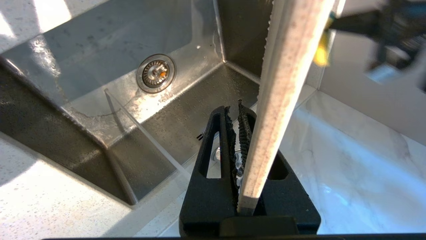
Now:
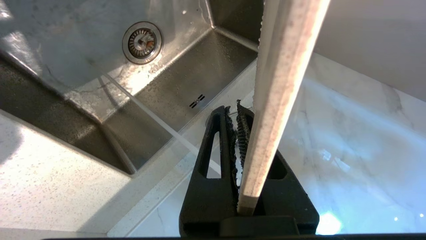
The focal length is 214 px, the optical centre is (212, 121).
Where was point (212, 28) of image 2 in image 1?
[223, 62]
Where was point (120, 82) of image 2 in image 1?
[130, 109]
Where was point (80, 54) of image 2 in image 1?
[96, 82]
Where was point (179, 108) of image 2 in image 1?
[186, 139]
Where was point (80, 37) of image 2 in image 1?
[98, 66]
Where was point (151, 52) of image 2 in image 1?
[163, 82]
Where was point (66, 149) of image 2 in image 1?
[72, 180]
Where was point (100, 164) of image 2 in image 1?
[103, 195]
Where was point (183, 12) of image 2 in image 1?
[198, 47]
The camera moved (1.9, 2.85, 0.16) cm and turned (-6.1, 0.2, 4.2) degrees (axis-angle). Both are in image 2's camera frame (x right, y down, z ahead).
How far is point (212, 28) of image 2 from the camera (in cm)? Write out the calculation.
Same point in image 1: (223, 62)
Lens distortion: small
Corrected for the turn = (223, 62) rotated by (6.1, -0.2, -4.2) degrees = (217, 36)
Shift in y = 36 − 28 = 8 px, too small to triangulate
Estimated depth ≈ 71.8 cm
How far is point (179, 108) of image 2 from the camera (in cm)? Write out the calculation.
Same point in image 1: (186, 139)
Lens distortion: small
Corrected for the turn = (186, 139) rotated by (6.1, -0.2, -4.2) degrees = (186, 118)
Shift in y = 118 − 108 = 10 px
Pixels from centre = 118 − 121 = -3 px
Depth = (focal length × move down − pixels from centre × move ahead) ÷ shift = (214 × 2.85 − (-3) × 0.16) ÷ 10 = (609.9 − (-0.48)) ÷ 10 = 610.38 ÷ 10 = 61.0 cm
